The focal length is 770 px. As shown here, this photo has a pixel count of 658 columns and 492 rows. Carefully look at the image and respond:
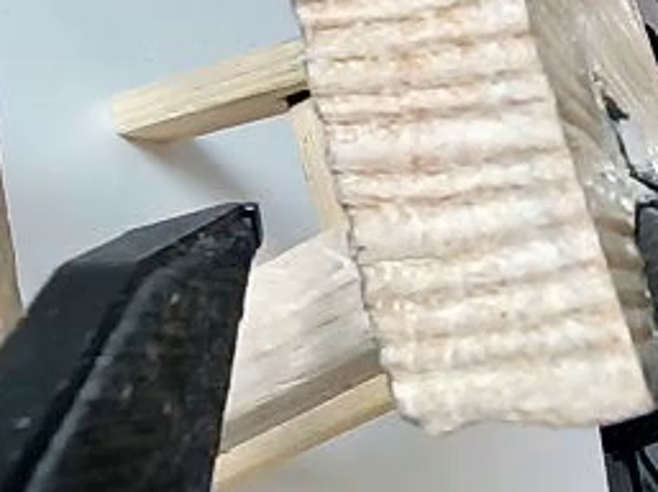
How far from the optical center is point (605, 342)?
0.077 m

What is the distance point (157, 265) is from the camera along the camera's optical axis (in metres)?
0.082

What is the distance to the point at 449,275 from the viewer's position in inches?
3.21

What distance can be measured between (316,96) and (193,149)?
11.23 inches

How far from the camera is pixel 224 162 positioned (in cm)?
37.8

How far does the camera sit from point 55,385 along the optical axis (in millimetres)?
66

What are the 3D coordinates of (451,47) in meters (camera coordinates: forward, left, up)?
(0.081, -0.013, 0.022)

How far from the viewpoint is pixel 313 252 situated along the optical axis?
0.123 meters

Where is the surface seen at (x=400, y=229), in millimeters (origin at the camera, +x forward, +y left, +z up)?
(83, -8, 2)

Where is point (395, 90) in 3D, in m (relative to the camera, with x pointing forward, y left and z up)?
(0.083, -0.007, 0.017)

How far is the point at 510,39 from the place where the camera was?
0.080 m

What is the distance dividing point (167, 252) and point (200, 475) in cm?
2.5

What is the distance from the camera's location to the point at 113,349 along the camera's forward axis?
70mm

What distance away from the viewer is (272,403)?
12.0cm
